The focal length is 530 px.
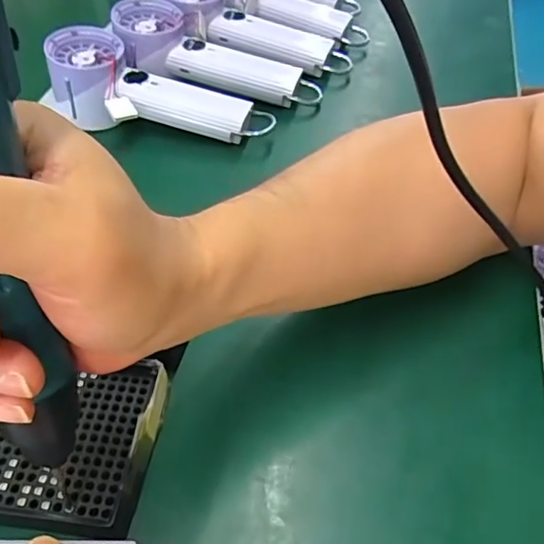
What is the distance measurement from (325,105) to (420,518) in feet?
1.213

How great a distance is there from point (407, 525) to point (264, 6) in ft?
1.633

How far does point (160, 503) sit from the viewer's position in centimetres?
26.2

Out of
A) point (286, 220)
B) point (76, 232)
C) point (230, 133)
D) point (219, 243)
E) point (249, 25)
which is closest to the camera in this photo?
point (76, 232)

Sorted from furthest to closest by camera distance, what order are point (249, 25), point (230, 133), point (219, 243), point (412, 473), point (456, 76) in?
point (456, 76) → point (249, 25) → point (230, 133) → point (412, 473) → point (219, 243)

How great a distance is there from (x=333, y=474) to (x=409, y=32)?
20.5 centimetres

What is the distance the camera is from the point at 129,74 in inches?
18.18

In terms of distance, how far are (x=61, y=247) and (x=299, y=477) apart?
0.188 metres

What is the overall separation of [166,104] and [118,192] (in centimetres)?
31.4

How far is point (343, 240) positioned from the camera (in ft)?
0.793

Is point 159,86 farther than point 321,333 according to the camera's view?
Yes

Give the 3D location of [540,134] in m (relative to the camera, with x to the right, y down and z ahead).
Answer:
(0.146, -0.075, 0.297)

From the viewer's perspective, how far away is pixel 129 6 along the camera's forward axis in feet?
1.609

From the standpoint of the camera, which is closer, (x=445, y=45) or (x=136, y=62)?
(x=136, y=62)

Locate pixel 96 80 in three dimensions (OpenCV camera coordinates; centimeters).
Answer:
(-14.5, -15.7, 43.8)

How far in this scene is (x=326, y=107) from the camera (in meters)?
0.499

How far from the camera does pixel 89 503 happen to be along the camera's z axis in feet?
0.795

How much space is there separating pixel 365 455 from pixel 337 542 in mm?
48

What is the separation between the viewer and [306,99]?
1.613 ft

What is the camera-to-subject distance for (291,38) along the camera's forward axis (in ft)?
1.707

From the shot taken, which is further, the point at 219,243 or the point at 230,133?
the point at 230,133

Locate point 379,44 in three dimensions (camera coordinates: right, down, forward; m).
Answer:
(0.112, -0.238, 0.571)

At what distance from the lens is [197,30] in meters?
0.507
